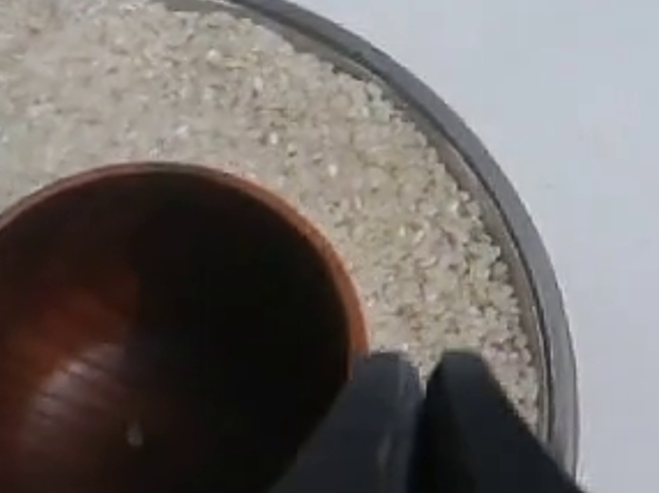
| less depth (the surface at (38, 351) vs the surface at (26, 187)) | the surface at (38, 351) |
| the surface at (125, 70) z-depth | 0.31 metres |
| camera range to the surface at (155, 256) | 0.22 metres |
| distance the surface at (461, 314) to the surface at (185, 31) | 0.11 metres |
